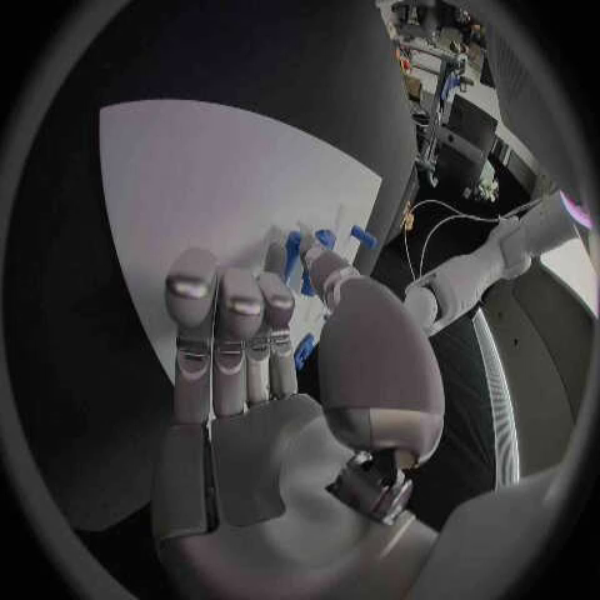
deeper of point x=164, y=208 and point x=235, y=213: Point x=235, y=213.
point x=193, y=166 camera depth: 6.7 cm.
point x=201, y=171 distance from lens: 7.2 cm.
distance camera to point x=408, y=150: 33.4 cm.
nearest pick (point x=343, y=236, point x=233, y=160): Point x=233, y=160.
Euclidean point x=408, y=150–point x=193, y=166: 53.1 cm.
